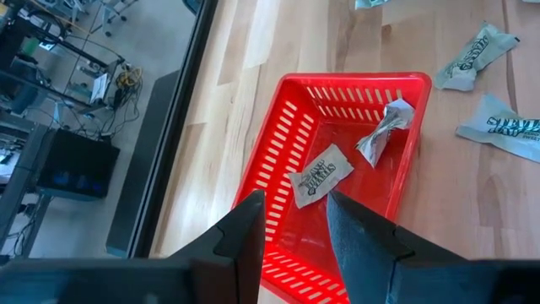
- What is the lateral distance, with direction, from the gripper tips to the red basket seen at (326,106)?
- 3.6 cm to the right
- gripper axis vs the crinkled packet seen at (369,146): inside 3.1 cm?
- No
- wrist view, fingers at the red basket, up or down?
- Up
